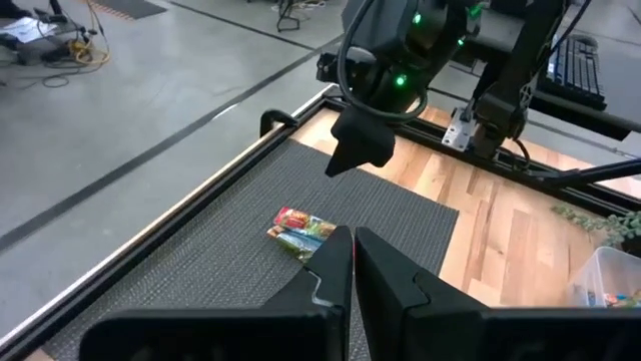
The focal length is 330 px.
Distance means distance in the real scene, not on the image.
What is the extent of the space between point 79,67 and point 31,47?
0.342 meters

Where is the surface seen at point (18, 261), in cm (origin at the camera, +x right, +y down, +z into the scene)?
(-123.8, 31.5, 130.4)

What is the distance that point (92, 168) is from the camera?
5.636ft

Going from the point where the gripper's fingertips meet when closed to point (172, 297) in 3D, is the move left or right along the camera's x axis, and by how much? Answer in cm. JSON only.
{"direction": "left", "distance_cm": 19.9}

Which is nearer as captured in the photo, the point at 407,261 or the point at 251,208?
the point at 407,261

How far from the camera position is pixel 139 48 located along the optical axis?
278.2 centimetres

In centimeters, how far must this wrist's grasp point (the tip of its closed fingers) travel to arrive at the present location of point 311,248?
35.6

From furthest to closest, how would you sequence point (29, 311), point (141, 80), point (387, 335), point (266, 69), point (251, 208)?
point (266, 69), point (141, 80), point (29, 311), point (251, 208), point (387, 335)

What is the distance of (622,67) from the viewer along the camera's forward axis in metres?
0.985

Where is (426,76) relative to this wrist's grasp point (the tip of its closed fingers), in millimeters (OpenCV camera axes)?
(91, -124, 208)

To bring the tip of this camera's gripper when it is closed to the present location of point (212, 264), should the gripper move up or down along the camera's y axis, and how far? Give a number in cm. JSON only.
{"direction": "down", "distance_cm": 9.1}

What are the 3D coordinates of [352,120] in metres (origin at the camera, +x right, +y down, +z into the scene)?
(0.026, -0.056, 0.292)

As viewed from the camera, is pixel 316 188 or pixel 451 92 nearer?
pixel 316 188

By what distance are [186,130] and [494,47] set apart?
1777mm

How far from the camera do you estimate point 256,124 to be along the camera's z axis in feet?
7.093

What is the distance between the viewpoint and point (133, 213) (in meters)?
1.534

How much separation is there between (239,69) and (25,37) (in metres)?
1.517

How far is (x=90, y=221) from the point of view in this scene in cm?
147.9

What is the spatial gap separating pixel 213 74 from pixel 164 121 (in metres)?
0.707

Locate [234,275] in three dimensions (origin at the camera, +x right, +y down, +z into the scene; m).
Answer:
(-0.119, 0.123, 0.436)

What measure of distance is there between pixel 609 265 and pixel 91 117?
2.511 m

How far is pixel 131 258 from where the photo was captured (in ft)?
1.377

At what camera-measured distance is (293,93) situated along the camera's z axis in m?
2.516

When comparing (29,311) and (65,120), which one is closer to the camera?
(29,311)

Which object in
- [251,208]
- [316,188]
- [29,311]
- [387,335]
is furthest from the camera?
[29,311]

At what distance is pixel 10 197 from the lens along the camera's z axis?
1.536m

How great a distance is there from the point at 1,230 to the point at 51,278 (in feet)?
1.305
